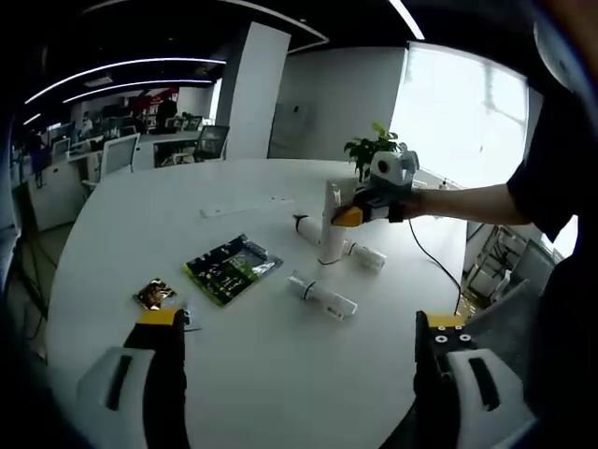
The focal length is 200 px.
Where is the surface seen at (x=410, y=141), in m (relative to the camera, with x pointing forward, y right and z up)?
(2.088, 1.376, 1.056)

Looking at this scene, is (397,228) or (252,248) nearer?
(252,248)

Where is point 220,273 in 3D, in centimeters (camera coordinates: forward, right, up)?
(31.4, -14.4, -8.5)

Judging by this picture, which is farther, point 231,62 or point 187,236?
point 231,62

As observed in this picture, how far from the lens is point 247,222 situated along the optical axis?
0.482 meters

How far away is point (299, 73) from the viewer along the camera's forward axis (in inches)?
115.35

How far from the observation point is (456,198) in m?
0.319

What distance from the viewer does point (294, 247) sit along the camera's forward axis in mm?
429

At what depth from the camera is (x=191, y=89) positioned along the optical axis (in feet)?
12.927

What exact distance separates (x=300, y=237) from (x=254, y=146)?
277.4 cm

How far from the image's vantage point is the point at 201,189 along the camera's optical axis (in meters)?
0.612

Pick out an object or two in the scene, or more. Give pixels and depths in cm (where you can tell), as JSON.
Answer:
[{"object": "small gold packet", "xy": [155, 293], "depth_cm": 23.7}, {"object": "green sachet", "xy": [232, 267], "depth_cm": 33.3}, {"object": "white table", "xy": [121, 243]}]

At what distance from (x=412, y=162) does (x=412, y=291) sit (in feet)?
0.863

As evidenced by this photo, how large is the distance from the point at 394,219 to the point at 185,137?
101.15 inches

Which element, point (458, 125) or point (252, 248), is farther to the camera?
point (458, 125)

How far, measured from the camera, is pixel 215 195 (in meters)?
0.584

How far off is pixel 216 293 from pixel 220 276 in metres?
0.037

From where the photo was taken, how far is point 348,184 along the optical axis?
0.288 metres
